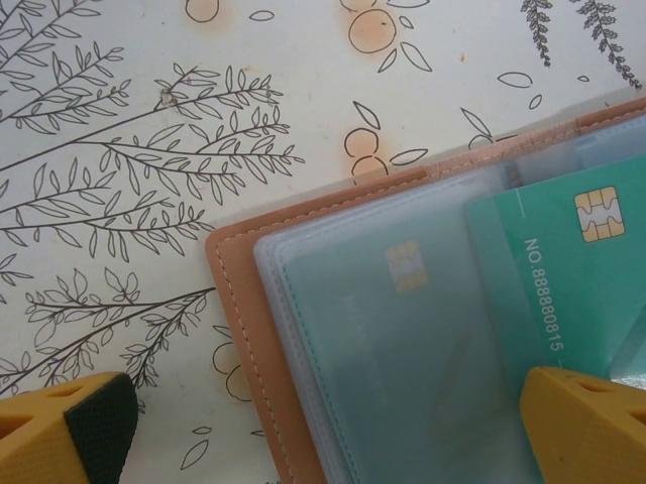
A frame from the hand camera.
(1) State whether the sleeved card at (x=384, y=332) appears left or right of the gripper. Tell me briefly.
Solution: From what I can see, right.
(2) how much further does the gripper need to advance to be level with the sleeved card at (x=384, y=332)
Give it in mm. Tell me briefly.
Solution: The sleeved card at (x=384, y=332) is 6 millimeters ahead.
